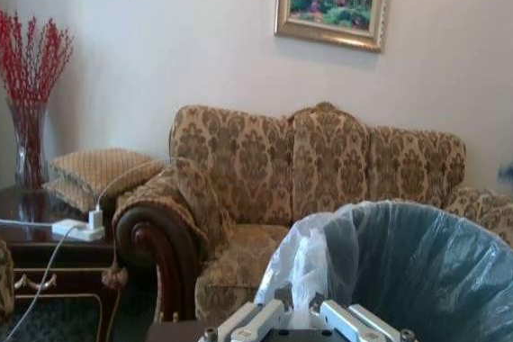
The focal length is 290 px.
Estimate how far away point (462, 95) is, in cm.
238.8
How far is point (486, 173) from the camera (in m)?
2.525
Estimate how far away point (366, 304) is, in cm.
28.8
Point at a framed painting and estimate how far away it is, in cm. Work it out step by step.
Pixel: (340, 12)
Opposite edges: (277, 11), (385, 16)
Apparent size = sqrt((385 - 277)^2 + (16 - 11)^2) = 108 px
True size: about 79.8 cm
Depth = focal length * true size / apparent size = 290 * 79.8 / 108 = 214.3 cm
